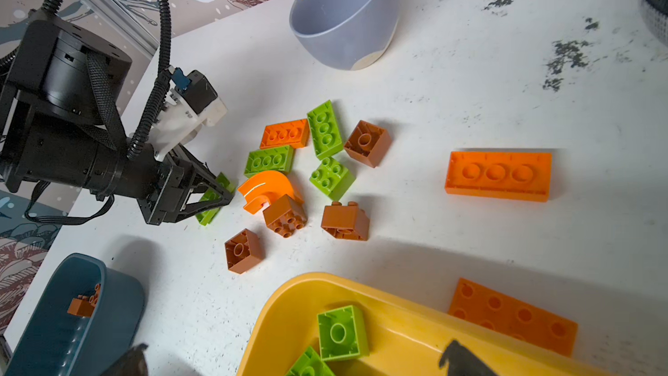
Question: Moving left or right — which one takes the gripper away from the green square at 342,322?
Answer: left

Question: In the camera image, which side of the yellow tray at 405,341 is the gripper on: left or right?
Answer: left

